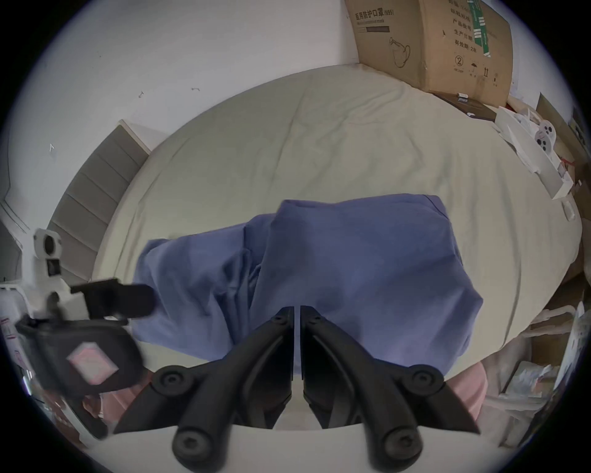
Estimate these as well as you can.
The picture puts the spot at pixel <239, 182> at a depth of 0.278 metres.
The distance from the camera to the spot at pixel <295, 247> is 0.165 metres.
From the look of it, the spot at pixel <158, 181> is 0.443 metres from the camera.
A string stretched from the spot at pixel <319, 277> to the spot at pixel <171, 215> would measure 0.336 metres.
